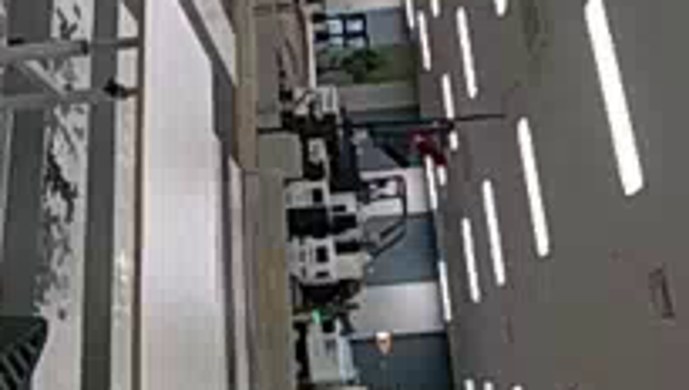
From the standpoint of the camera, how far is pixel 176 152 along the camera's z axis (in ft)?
4.910

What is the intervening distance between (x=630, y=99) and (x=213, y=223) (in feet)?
10.500

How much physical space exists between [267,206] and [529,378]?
3.112 meters

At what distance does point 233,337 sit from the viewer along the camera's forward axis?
5.829 m

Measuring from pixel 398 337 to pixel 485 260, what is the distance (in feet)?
10.132

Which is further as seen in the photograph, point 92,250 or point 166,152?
point 92,250

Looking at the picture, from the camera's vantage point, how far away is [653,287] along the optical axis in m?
4.253

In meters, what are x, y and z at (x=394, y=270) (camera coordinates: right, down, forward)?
(0.755, 1.135, 11.474)

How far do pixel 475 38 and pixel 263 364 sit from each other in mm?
4257

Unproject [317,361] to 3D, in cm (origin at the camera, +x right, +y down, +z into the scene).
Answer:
(-32.6, 190.1, 870.0)

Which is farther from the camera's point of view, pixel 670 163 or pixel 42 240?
pixel 670 163

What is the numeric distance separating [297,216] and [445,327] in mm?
3810

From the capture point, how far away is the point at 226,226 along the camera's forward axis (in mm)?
5796

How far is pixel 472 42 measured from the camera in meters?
8.342

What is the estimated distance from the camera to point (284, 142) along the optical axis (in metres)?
6.775

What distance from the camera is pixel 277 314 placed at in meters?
6.903

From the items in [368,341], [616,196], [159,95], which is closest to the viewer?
[159,95]

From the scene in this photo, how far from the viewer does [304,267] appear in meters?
8.861

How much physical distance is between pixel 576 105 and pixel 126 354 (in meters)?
3.514

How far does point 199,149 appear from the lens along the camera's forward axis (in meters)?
1.716

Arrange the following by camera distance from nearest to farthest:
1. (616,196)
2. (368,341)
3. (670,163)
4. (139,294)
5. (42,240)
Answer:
(139,294) < (42,240) < (670,163) < (616,196) < (368,341)

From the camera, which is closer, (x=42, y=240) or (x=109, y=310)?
(x=42, y=240)

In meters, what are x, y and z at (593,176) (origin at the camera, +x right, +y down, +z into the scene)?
(1.667, -0.134, 5.010)
